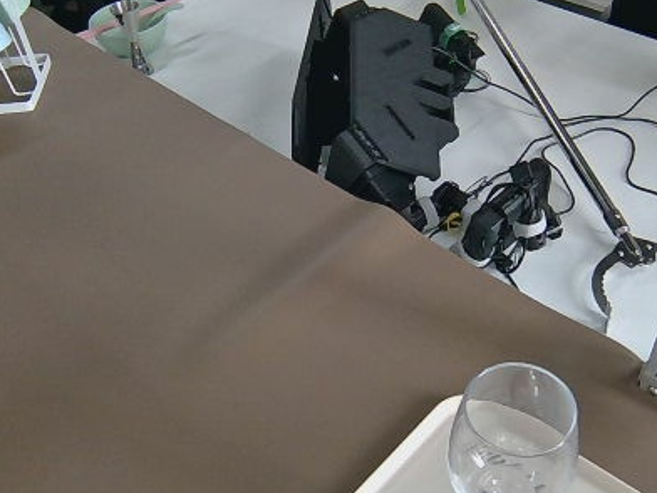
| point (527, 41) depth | 1.314 metres. |
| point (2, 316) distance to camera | 0.789 metres. |
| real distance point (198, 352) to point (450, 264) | 0.267 metres. |
